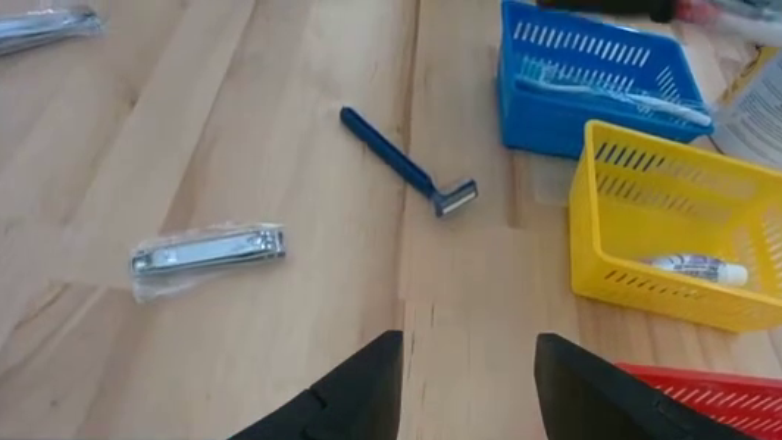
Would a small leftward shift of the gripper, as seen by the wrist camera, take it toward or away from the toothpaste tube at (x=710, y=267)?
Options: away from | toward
away from
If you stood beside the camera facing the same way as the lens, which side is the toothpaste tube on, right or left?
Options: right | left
right
